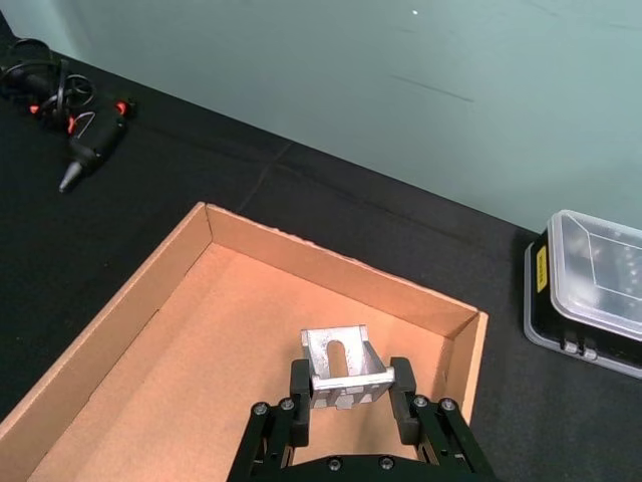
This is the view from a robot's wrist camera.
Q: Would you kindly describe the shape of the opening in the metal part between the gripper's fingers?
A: The opening is an elongated slot with a rounded end.
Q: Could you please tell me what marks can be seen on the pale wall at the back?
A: Faint dark scratches or scuffs
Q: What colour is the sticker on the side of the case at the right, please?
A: The sticker is yellow.
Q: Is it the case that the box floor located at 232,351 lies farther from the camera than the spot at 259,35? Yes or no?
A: no
